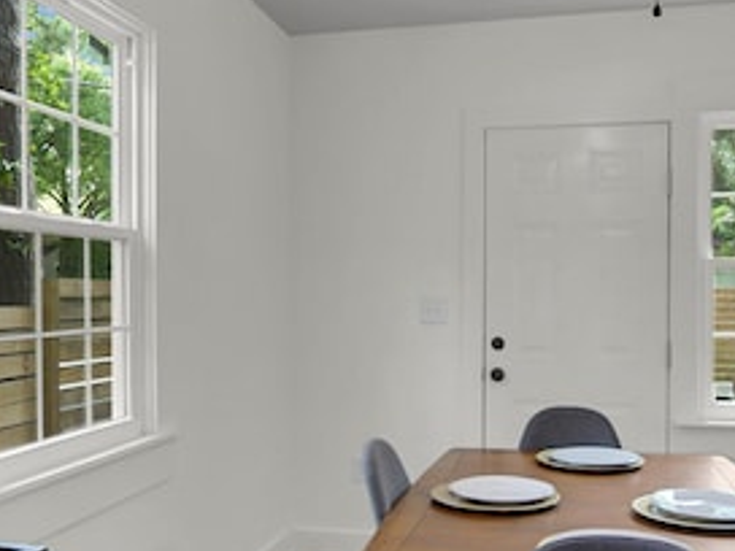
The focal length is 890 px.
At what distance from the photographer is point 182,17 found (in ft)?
10.6

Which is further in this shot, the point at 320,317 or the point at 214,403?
the point at 320,317

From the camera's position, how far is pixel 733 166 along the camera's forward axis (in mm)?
4014

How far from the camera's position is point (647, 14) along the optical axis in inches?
158

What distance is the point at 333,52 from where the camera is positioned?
4406 mm

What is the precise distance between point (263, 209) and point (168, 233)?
98 cm

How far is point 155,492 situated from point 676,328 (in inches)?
94.0

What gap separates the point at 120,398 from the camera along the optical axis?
2.93 meters

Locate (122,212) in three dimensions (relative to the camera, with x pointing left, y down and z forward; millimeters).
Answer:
(800, -206, 2929)

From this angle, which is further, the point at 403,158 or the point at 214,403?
the point at 403,158

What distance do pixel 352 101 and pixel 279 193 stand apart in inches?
23.3

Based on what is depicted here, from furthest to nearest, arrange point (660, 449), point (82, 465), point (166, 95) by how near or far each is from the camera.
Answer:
point (660, 449) → point (166, 95) → point (82, 465)

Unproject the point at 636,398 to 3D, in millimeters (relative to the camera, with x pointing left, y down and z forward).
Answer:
(-1231, 564, 4028)

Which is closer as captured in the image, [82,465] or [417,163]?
[82,465]

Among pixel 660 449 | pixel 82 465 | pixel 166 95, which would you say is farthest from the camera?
pixel 660 449

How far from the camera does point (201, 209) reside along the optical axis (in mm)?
3378

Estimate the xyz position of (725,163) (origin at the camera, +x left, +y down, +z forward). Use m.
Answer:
(-1.63, -0.51, 4.03)

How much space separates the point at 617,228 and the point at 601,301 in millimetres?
343

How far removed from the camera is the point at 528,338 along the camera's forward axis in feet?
13.6

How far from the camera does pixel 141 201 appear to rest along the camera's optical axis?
9.80ft

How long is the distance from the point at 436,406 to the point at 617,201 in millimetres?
1285

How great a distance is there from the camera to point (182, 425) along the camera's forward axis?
3181 mm

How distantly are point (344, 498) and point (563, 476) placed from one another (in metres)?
2.02
